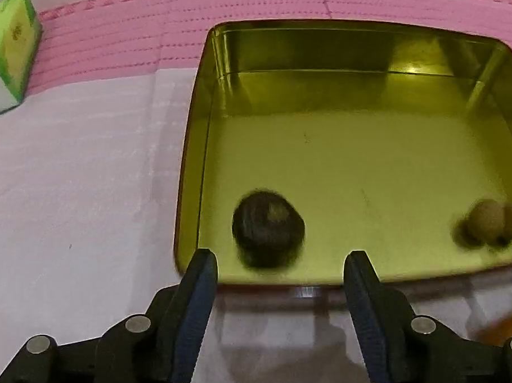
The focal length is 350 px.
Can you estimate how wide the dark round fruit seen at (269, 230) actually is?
4 centimeters
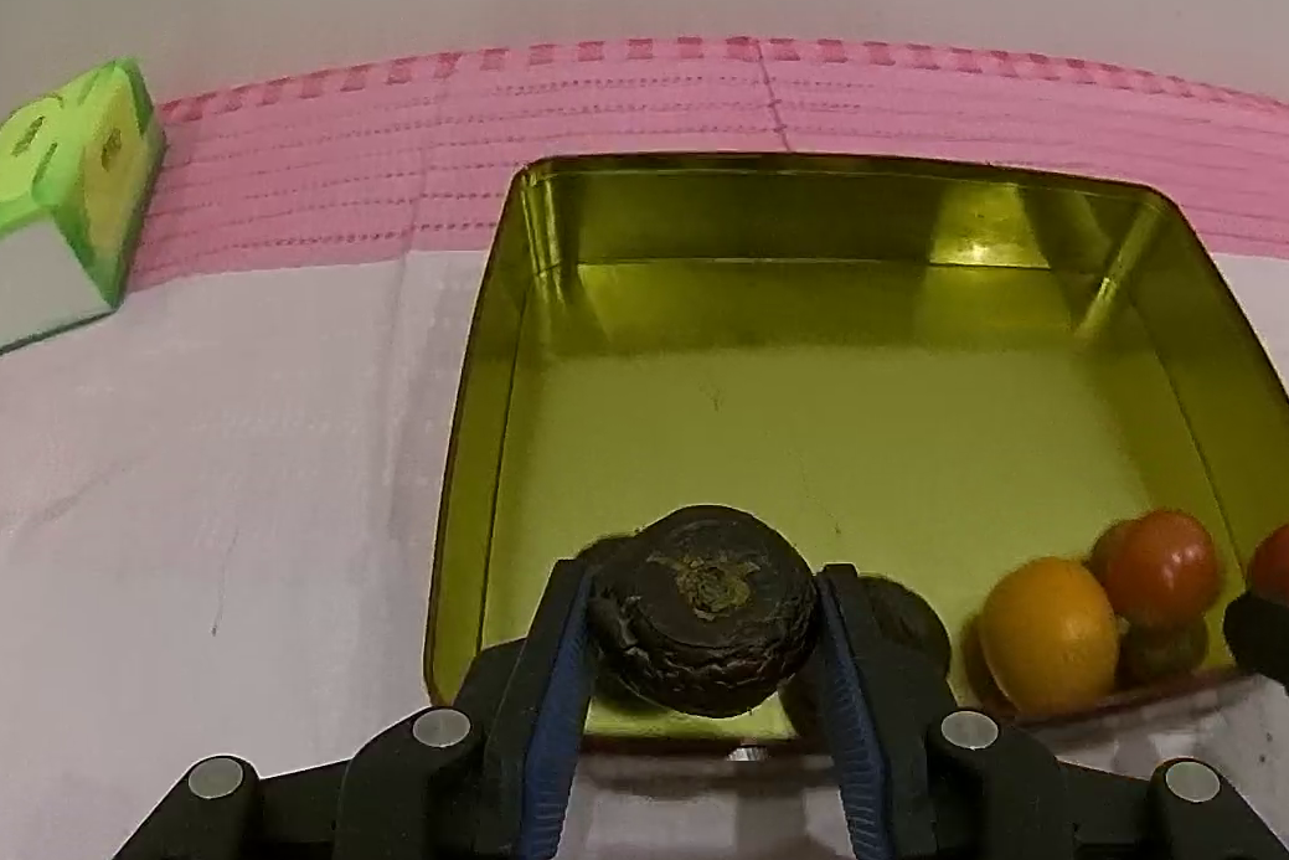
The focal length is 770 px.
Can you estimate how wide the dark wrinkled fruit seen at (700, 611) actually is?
3 centimeters
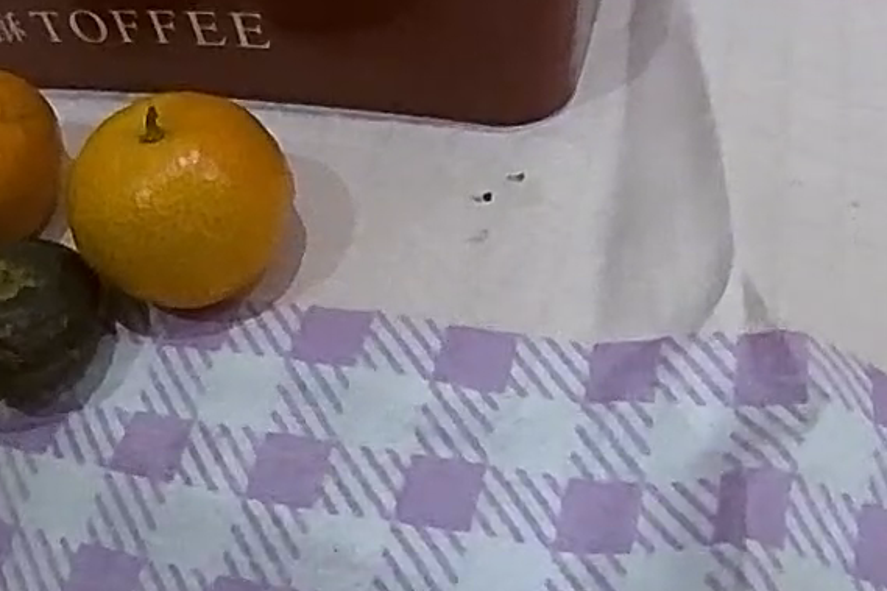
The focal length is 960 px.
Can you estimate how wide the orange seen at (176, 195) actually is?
4 centimeters
